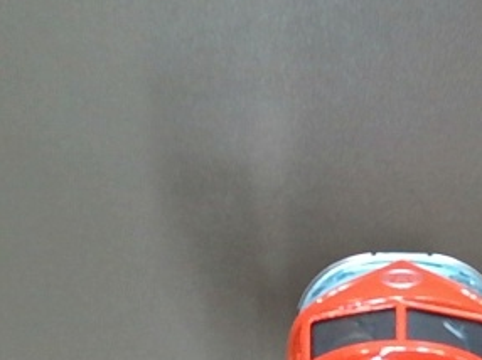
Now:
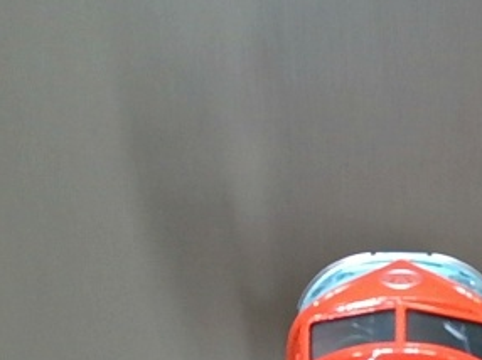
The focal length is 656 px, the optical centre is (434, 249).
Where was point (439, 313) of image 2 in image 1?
moved
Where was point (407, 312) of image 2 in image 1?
moved
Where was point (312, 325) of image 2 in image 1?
moved
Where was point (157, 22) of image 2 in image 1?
out of view
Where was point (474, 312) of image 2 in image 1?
moved
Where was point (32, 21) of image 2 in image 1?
out of view
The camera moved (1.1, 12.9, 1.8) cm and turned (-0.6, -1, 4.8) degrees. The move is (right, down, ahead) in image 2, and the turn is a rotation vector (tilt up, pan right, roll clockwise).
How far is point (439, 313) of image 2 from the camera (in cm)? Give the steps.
Match in image 1: it moved, so can't triangulate
Estimated depth ≈ 13.4 cm
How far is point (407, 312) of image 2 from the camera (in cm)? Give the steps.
Match in image 1: it moved, so can't triangulate
Estimated depth ≈ 13.2 cm
